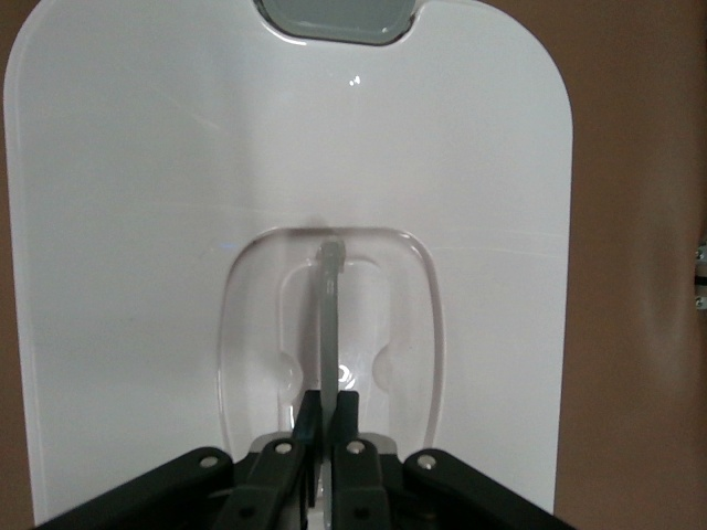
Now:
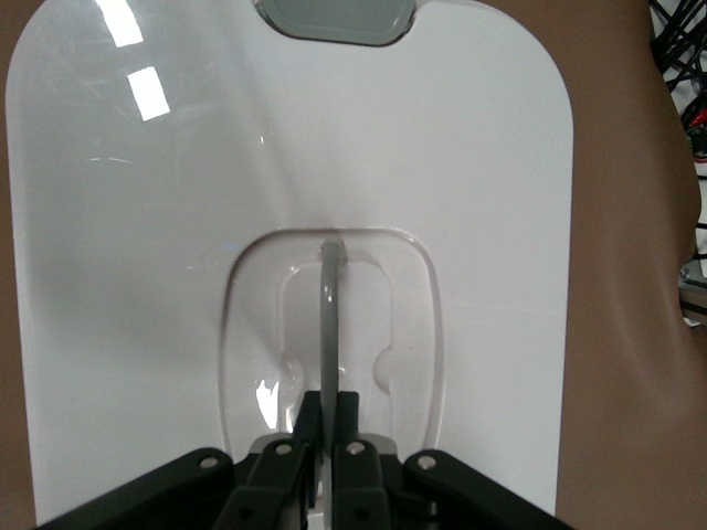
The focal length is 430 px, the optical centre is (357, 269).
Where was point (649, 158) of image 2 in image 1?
[690, 138]
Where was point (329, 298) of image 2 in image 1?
moved
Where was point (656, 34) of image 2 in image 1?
out of view
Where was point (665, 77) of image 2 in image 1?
out of view
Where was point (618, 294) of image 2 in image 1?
[641, 259]
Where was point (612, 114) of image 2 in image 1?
[670, 86]
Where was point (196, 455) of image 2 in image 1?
on the gripper
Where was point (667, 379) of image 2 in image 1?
[666, 362]
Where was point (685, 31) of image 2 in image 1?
out of view
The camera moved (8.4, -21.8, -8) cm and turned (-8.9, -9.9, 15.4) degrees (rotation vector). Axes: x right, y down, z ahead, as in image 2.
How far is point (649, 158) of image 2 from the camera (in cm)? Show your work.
In image 1: (690, 138)
Lens distortion: small
Corrected for the turn = (690, 138) rotated by (8.9, 9.9, -15.4) degrees = (794, -91)
Parallax in y = -91 - 158 = -249 px
Pixels from centre = -91 - 269 = -360 px
Depth = (focal length * move down - pixels from centre * move ahead) / parallax = (430 * (-21.8) - (-360) * (-8)) / (-249) = (-9374 - 2880) / (-249) = -12254 / (-249) = 49.2 cm
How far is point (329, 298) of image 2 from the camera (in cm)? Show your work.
In image 1: it moved, so can't triangulate
Depth ~ 16.6 cm
